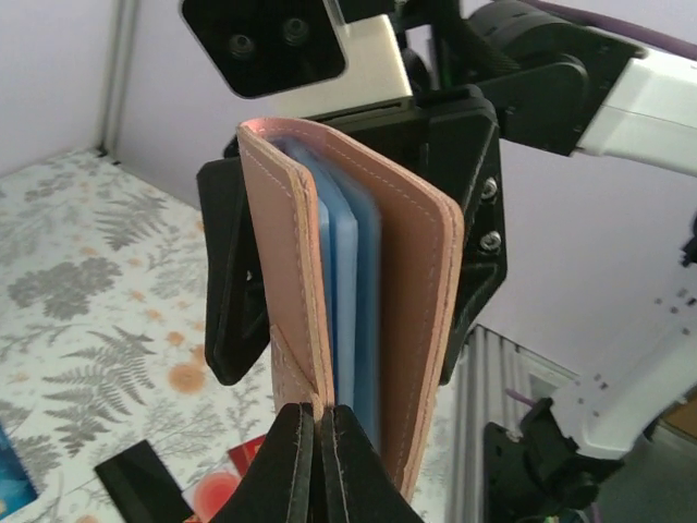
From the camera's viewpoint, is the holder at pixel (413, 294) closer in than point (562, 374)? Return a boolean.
true
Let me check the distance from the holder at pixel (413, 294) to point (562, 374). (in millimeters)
821 mm
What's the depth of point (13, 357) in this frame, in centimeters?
43.6 cm
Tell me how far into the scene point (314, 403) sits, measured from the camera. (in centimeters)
9.1 cm
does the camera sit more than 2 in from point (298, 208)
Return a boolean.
true
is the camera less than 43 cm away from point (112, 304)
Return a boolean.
false
